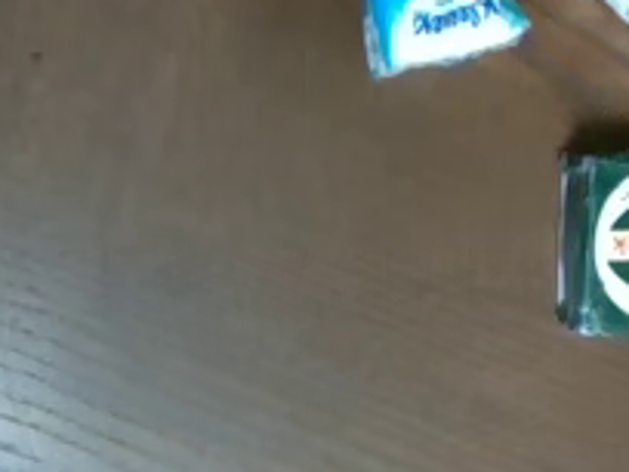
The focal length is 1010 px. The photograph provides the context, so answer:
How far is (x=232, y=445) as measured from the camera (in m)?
0.349

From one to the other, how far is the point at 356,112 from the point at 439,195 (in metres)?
0.041

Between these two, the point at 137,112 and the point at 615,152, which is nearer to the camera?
the point at 137,112

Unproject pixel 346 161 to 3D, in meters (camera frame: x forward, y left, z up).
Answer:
(0.345, -0.012, 0.026)

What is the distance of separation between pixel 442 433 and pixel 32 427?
141 millimetres

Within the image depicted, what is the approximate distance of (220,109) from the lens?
0.338 metres

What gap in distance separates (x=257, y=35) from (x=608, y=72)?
0.127 m

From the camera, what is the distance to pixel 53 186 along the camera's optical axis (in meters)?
0.333

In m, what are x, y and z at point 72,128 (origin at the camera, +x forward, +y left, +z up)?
(0.332, 0.079, 0.036)

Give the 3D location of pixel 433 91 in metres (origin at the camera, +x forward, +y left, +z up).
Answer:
(0.347, -0.042, 0.051)

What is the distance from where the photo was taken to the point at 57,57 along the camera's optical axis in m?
0.330

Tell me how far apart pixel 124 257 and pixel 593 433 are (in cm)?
18.0

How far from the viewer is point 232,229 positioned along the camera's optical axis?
1.123 ft

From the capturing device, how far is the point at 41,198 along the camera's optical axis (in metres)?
0.333

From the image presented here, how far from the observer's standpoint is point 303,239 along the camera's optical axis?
34.6cm

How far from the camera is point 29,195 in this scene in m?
0.332

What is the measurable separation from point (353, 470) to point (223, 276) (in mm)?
83

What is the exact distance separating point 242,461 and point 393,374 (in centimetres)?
6.0

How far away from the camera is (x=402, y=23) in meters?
0.312
